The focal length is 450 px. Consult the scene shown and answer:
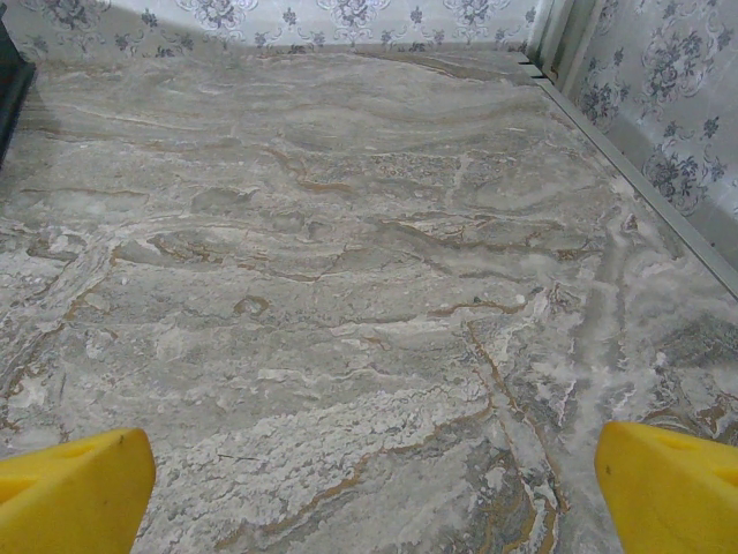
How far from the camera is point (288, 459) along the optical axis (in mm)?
157

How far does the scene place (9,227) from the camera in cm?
22.3

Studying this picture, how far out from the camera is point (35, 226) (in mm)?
225

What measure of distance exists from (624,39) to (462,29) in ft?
0.467

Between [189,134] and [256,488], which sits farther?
[189,134]

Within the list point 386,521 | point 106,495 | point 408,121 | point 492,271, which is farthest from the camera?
point 408,121

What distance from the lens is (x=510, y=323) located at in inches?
7.98

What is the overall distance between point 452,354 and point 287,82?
256 mm

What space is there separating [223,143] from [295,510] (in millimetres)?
222

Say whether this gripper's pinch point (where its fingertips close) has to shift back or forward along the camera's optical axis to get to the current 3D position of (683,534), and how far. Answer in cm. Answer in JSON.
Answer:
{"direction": "back", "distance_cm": 2.3}

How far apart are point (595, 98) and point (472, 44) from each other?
0.130 metres

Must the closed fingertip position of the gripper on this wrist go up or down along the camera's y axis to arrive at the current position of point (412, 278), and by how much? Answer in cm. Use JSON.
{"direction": "up", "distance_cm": 3.5}

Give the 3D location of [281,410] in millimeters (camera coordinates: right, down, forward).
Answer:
(-33, 50, 169)

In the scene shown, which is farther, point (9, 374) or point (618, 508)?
point (9, 374)

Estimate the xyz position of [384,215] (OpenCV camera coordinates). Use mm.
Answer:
(8, -34, 247)

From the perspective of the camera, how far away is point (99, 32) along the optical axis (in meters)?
0.370

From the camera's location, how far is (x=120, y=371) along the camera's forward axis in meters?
0.176

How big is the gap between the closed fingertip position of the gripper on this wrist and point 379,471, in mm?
71

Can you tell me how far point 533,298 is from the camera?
0.701ft

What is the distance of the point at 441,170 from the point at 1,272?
9.21 inches

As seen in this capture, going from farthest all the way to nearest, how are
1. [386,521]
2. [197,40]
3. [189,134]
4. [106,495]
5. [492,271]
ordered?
[197,40]
[189,134]
[492,271]
[386,521]
[106,495]

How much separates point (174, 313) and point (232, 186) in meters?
0.090

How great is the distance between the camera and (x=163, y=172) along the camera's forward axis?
260mm

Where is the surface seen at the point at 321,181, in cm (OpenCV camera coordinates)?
(-2.9, -5.6, 26.3)

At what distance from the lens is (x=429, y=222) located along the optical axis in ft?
0.805

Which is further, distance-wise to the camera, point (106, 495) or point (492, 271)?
point (492, 271)

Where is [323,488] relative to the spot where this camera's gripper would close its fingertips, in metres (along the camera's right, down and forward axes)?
(-0.017, 0.036, 0.058)
